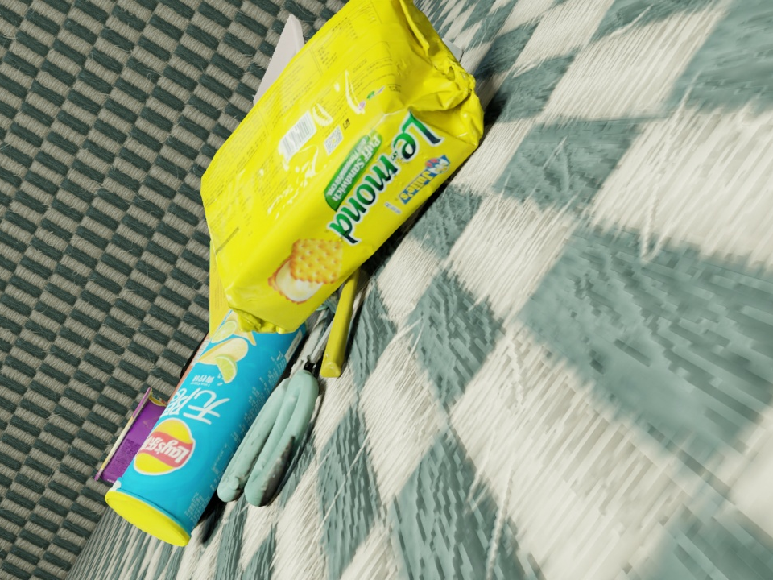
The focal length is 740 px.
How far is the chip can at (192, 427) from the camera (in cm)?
60.3
